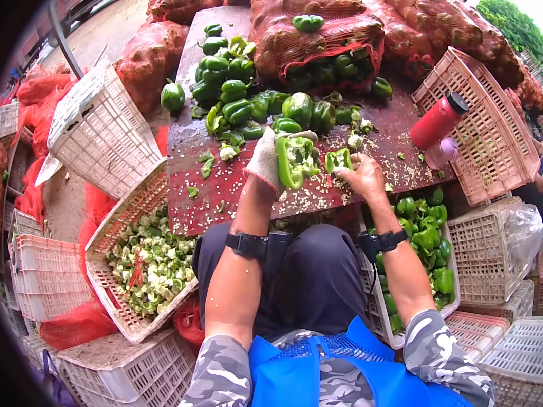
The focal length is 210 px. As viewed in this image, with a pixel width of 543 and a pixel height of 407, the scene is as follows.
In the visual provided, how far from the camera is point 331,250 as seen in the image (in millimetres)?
344

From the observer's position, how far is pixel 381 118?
0.559 m

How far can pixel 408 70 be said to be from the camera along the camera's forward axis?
0.556 meters

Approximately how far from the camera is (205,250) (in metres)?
0.375

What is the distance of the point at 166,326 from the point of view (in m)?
0.562

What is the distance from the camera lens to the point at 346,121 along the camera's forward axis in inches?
21.35

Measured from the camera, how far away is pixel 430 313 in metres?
0.243

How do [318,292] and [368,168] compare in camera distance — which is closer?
[318,292]

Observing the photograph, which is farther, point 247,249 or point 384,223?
point 384,223

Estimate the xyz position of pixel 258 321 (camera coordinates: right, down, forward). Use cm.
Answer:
(-3.7, 26.5, 41.8)

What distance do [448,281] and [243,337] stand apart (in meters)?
0.653

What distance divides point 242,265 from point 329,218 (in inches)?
21.71

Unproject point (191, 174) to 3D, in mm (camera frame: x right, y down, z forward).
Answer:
(-206, -71, 503)

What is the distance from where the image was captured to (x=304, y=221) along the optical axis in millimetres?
814

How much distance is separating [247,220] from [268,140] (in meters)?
0.137

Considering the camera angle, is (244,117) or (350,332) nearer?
(350,332)

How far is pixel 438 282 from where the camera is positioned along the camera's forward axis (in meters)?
0.499

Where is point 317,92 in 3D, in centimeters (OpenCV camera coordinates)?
(13.1, -33.9, 56.4)

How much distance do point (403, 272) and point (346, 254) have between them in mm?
121

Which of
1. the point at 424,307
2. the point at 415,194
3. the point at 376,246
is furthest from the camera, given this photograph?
the point at 415,194

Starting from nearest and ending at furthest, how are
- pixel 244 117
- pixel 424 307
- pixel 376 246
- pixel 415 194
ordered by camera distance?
pixel 424 307 → pixel 376 246 → pixel 244 117 → pixel 415 194

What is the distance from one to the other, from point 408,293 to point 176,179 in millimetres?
587

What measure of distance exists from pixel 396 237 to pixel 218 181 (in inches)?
16.46
